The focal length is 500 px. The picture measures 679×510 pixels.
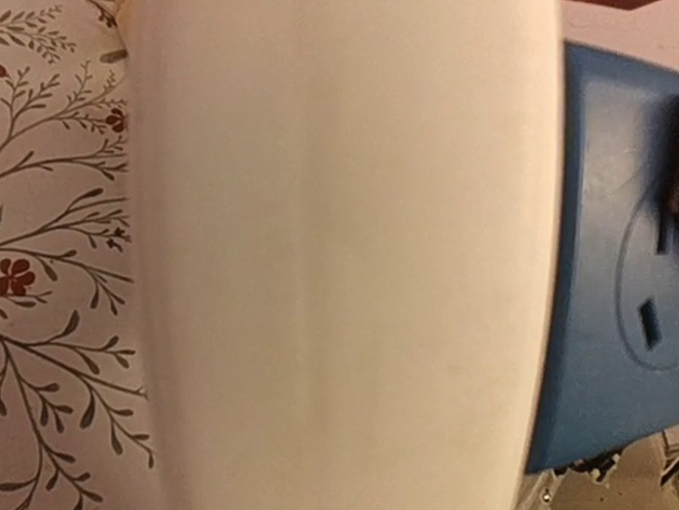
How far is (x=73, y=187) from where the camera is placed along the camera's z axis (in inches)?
7.21

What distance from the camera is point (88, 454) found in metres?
0.152

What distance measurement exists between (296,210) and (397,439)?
24mm

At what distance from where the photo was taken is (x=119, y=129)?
8.10 inches

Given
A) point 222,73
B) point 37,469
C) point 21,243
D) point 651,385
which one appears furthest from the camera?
point 21,243

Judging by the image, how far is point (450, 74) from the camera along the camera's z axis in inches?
1.67

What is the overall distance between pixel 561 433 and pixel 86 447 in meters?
0.157

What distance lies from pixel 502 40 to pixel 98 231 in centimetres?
18.1

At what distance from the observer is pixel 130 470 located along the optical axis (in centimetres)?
16.0

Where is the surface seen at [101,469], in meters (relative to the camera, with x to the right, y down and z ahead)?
(-0.084, 0.076, 0.153)

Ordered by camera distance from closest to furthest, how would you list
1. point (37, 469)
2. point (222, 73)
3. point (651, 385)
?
point (222, 73) < point (651, 385) < point (37, 469)

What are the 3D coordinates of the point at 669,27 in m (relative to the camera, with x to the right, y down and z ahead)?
(0.360, -0.249, 0.431)

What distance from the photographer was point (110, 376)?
0.554 feet

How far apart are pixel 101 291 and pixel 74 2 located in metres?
0.152

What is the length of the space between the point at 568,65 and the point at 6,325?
17.9 cm

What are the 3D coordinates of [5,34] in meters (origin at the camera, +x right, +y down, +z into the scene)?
(-0.151, -0.101, 0.179)

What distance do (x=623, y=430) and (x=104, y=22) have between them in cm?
26.5

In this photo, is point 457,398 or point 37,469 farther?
point 37,469

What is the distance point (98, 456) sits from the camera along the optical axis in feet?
0.507

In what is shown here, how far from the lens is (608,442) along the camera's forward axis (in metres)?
0.063

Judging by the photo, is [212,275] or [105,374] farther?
[105,374]

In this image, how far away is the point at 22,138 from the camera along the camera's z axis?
6.82 inches

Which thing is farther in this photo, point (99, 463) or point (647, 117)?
point (99, 463)
